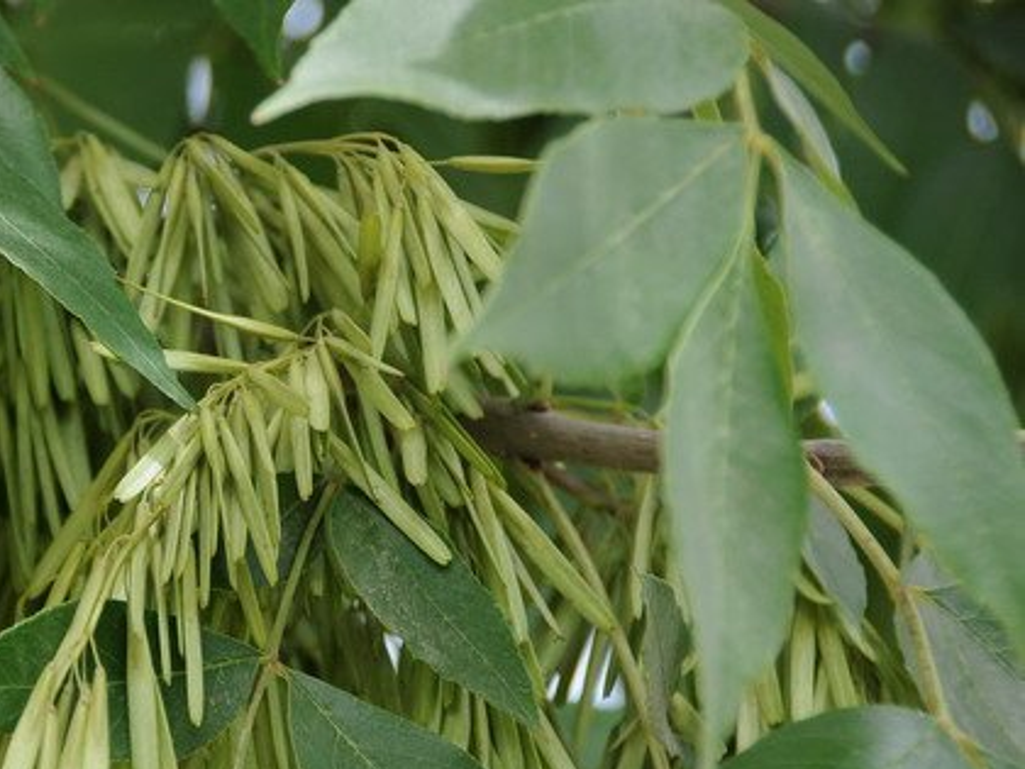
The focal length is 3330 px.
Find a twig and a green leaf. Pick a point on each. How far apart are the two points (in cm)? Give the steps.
Twig: at (616, 443), depth ≈ 60.9 cm
Green leaf: at (733, 487), depth ≈ 46.9 cm
Offset in the image plane ≈ 1.2 cm
Depth offset = 60.9 - 46.9 = 14.0 cm
Distance = √(offset in the image plane² + depth offset²) = √(1.2² + 14.0²) = 14.1 cm
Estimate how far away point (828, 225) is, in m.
0.506
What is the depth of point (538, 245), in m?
0.461
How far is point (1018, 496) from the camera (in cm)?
48.4
